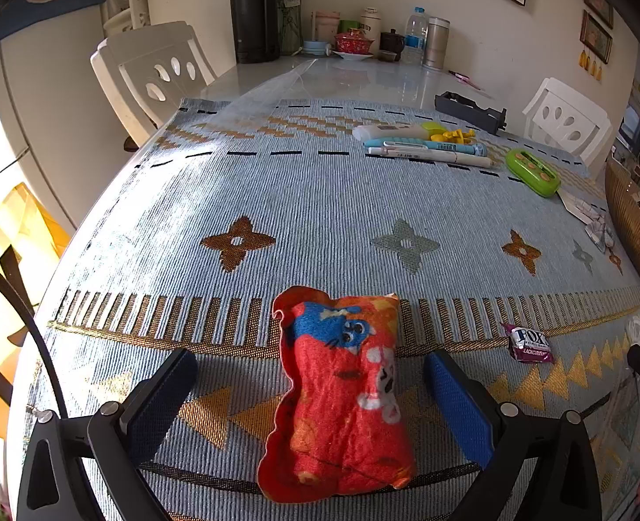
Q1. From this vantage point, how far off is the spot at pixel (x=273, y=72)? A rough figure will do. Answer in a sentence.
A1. From where the picture was taken, the spot at pixel (x=273, y=72) is about 45 cm away.

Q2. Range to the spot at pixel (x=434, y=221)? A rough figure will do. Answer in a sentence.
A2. From the viewpoint of this photo, the spot at pixel (x=434, y=221) is 17 cm away.

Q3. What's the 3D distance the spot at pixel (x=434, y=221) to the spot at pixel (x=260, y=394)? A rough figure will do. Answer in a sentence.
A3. The distance separating the spot at pixel (x=434, y=221) and the spot at pixel (x=260, y=394) is roughly 15 cm.

